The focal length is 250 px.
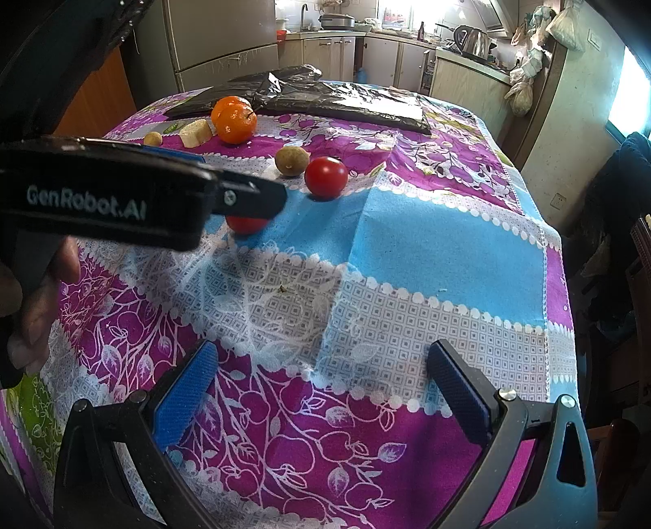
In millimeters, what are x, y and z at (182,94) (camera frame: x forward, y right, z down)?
(431, -355, -443)

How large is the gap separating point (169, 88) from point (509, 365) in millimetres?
1110

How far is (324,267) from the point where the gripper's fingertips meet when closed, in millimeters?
40

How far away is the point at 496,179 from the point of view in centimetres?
21.0

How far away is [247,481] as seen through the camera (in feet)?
0.25

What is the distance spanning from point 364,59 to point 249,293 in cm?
299.6

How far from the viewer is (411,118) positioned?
0.827 ft

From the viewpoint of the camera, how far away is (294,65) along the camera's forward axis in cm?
118.8

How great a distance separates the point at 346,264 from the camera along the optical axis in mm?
136

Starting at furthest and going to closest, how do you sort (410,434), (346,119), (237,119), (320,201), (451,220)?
(346,119)
(237,119)
(320,201)
(451,220)
(410,434)

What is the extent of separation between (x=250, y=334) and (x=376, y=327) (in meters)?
0.06

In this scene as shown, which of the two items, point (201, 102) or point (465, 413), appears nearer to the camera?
point (465, 413)

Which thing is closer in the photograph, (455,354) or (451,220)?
(455,354)

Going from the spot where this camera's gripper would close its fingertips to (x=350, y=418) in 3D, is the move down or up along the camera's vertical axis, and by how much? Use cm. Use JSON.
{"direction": "down", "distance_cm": 2.8}

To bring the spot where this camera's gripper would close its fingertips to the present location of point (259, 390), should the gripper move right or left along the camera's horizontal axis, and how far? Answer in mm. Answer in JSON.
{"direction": "left", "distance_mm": 31}

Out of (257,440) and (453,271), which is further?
(453,271)

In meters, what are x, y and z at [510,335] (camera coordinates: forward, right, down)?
(0.117, 0.112, 0.039)

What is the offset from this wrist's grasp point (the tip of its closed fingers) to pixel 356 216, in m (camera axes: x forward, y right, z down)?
(0.022, 0.019, -0.071)

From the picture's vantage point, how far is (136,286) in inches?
5.05

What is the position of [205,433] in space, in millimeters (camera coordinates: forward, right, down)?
(90, -56, 76)

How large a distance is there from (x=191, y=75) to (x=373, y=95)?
29.05 inches

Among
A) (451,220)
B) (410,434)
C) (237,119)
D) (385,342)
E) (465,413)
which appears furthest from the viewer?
(237,119)

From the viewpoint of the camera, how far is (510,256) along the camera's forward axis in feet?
0.45

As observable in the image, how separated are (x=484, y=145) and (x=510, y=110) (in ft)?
4.10

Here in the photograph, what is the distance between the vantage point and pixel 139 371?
0.335ft

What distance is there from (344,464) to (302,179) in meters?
0.19

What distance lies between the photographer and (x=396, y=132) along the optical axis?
0.786 feet
